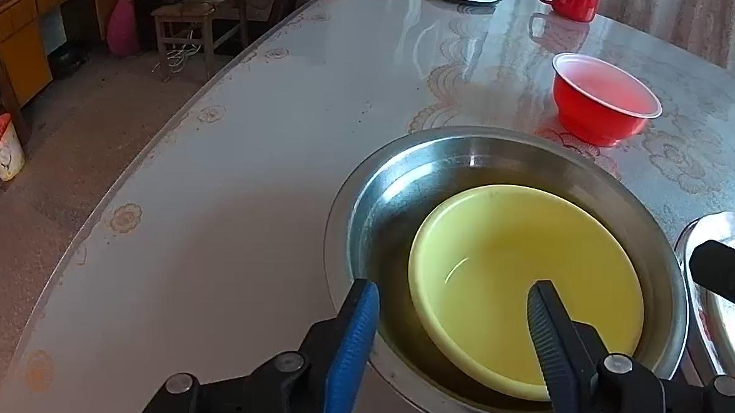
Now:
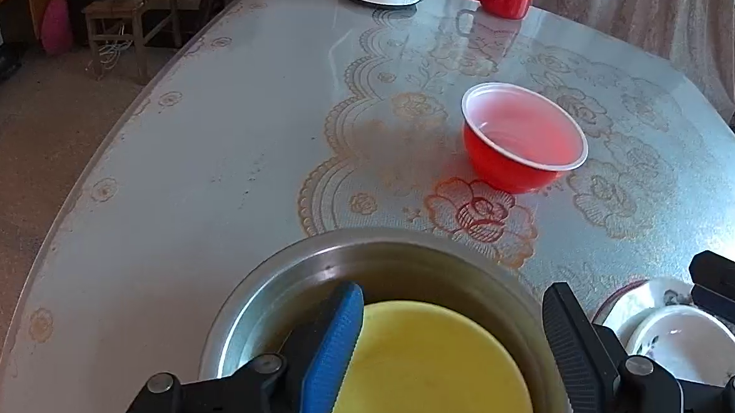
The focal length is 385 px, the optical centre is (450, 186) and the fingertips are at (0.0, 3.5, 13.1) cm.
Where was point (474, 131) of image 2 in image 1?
[565, 81]
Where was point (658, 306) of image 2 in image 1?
[733, 236]
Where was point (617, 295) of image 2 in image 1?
[699, 220]
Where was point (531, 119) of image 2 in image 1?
[612, 81]
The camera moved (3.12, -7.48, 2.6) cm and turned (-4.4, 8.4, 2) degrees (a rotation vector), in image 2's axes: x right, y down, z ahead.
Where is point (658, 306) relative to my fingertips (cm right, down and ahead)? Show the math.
Match in image 1: (733, 236)
Lens distortion: too large to triangulate
Depth ≈ 23.9 cm
Right of the camera ≈ 15.0 cm
Down from the camera ≈ 8.7 cm
Offset = (right, down, depth) - fingertips = (15.0, 8.7, 23.9) - (0.0, 3.5, 13.1) = (15.0, 5.2, 10.8) cm
Between the fingers? no
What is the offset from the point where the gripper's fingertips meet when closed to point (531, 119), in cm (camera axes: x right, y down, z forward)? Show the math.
Match in image 1: (612, 81)
Lens distortion: too large to triangulate
Depth ≈ 35.3 cm
Right of the camera ≈ 7.6 cm
Down from the camera ≈ -6.2 cm
Offset = (right, down, depth) - fingertips = (7.6, -6.2, 35.3) - (0.0, 3.5, 13.1) = (7.6, -9.7, 22.2) cm
Between the fingers? no
